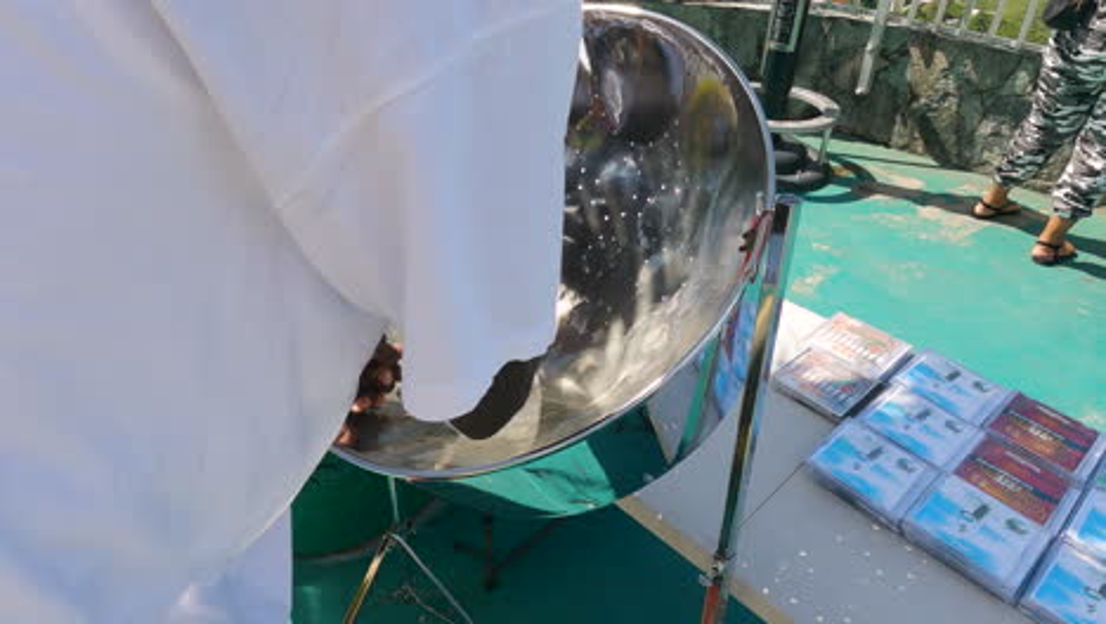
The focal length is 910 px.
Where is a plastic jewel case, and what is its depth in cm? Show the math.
Position in the image: (991, 516)
Edge pixels: (922, 547), (1069, 483)
Apparent size = √((1069 - 922)² + (547 - 483)²) = 160 px
True size ≈ 14.5 cm
Distance = focal length · true size / apparent size = 910 · 14.5 / 160 = 82.5 cm
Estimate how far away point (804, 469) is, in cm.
90.6
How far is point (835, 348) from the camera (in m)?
1.054
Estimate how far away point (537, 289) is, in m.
0.412
